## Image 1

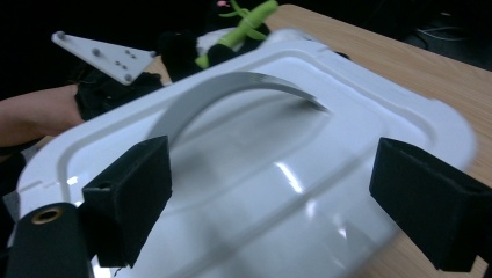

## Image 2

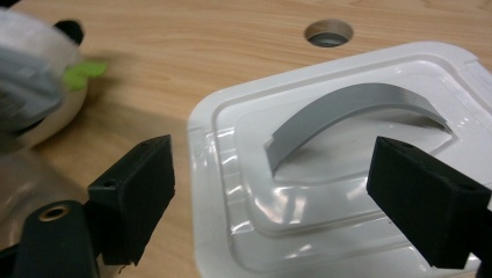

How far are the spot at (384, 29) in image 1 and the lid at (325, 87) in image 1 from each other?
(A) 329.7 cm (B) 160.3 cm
(B) 160.3 cm
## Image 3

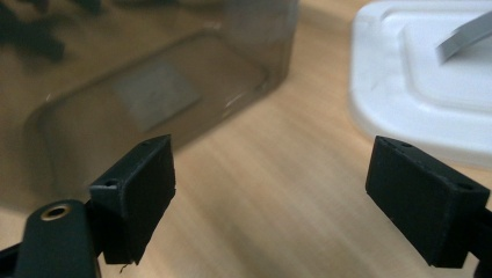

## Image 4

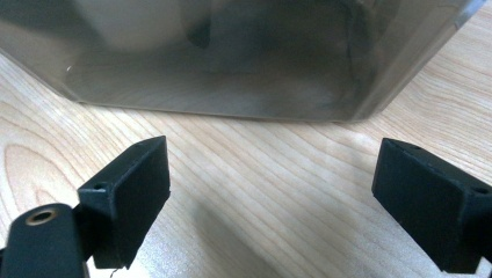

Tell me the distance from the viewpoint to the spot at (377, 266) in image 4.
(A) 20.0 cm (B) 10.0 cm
(B) 10.0 cm
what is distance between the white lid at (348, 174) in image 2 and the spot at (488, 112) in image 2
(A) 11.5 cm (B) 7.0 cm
(A) 11.5 cm
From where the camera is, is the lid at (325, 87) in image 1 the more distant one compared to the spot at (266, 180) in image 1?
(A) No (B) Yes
(B) Yes
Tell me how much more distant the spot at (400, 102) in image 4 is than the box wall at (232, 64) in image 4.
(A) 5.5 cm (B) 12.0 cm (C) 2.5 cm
(A) 5.5 cm
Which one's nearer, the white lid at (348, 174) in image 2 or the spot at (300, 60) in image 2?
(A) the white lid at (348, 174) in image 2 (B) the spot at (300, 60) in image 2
(A) the white lid at (348, 174) in image 2
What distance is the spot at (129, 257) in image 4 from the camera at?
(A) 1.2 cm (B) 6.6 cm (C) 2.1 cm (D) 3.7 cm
(B) 6.6 cm
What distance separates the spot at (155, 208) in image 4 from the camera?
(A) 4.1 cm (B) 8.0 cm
(B) 8.0 cm
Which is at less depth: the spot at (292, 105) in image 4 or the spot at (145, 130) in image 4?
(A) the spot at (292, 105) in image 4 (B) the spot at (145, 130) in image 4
(A) the spot at (292, 105) in image 4
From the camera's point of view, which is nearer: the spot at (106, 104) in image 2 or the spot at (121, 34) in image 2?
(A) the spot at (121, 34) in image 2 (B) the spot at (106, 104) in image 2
(B) the spot at (106, 104) in image 2
